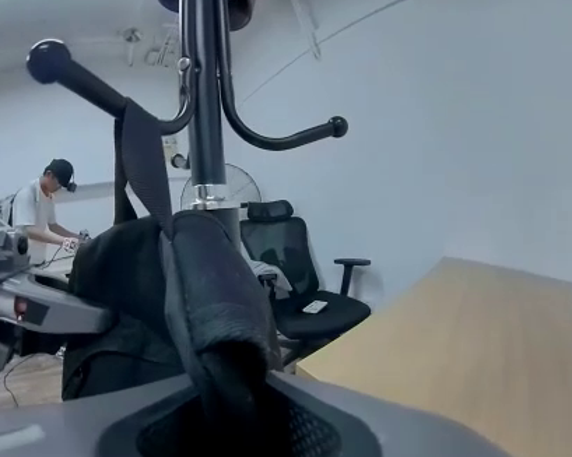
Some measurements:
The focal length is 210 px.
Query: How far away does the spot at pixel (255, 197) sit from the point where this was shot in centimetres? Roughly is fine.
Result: 182 centimetres
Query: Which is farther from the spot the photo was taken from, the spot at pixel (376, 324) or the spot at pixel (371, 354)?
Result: The spot at pixel (376, 324)
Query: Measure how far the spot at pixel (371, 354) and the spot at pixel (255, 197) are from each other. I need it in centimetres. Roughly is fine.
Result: 164 centimetres
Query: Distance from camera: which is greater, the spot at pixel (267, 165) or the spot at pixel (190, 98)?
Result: The spot at pixel (267, 165)
